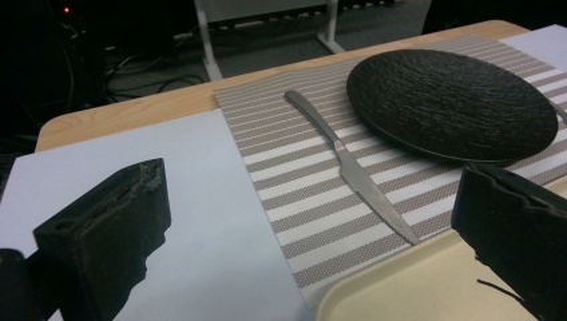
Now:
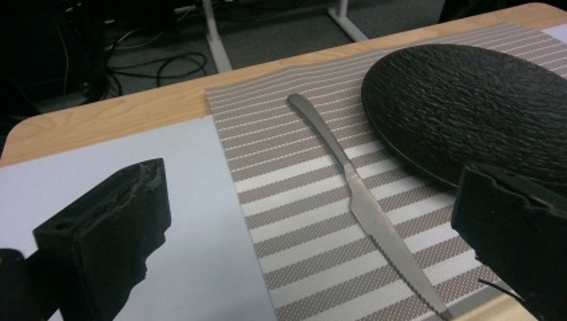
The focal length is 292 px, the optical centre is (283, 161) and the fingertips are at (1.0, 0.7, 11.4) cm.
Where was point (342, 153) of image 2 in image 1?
[332, 133]
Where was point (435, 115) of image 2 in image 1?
[408, 103]
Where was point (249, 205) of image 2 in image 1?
[256, 173]
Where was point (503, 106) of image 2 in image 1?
[465, 96]
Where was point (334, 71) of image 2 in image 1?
[323, 74]
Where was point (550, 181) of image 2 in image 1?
[500, 147]
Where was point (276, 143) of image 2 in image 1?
[276, 128]
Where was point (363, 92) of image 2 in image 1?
[348, 87]
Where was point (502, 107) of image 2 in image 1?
[464, 97]
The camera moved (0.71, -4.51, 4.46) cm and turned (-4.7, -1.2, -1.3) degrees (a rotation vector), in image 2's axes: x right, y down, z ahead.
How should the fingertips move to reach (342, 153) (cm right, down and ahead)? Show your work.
Same point in image 1: (332, 133)
Lens distortion: small
Without the rotation = (332, 133) rotated by (4.7, 1.2, 1.3) degrees = (340, 110)
Shift in y = 110 − 153 = -43 px
Pixels from centre = 110 − 161 = -51 px
Depth = (focal length × move down − pixels from centre × move ahead) ÷ shift = (292 × (-4.51) − (-51) × 4.46) ÷ (-43) = (-1316.92 − (-227.46)) ÷ (-43) = -1089.46 ÷ (-43) = 25.3 cm
Right of the camera = (x − centre x) × depth ÷ focal length = (342 − 283) × 25.3 ÷ 292 = 5.1 cm
Down from the camera = (y − centre y) × depth ÷ focal length = (153 − 161) × 25.3 ÷ 292 = -0.7 cm
Offset = (right, down, depth) − fingertips = (5.1, -0.7, 25.3) − (1.0, 0.7, 11.4) = (4.1, -1.4, 13.9) cm
Would the fingertips close on that exact spot? no
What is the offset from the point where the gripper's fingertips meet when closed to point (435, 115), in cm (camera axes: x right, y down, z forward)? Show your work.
Same point in image 1: (408, 103)
Lens distortion: small
Without the rotation = (408, 103) rotated by (4.7, 1.2, 1.3) degrees = (419, 80)
Shift in y = 80 − 115 = -35 px
Pixels from centre = 80 − 161 = -81 px
Depth = (focal length × move down − pixels from centre × move ahead) ÷ shift = (292 × (-4.51) − (-81) × 4.46) ÷ (-35) = (-1316.92 − (-361.26)) ÷ (-35) = -955.66 ÷ (-35) = 27.3 cm
Right of the camera = (x − centre x) × depth ÷ focal length = (435 − 283) × 27.3 ÷ 292 = 14.2 cm
Down from the camera = (y − centre y) × depth ÷ focal length = (115 − 161) × 27.3 ÷ 292 = -4.3 cm
Offset = (right, down, depth) − fingertips = (14.2, -4.3, 27.3) − (1.0, 0.7, 11.4) = (13.2, -5.0, 15.9) cm
Would the fingertips close on that exact spot? no
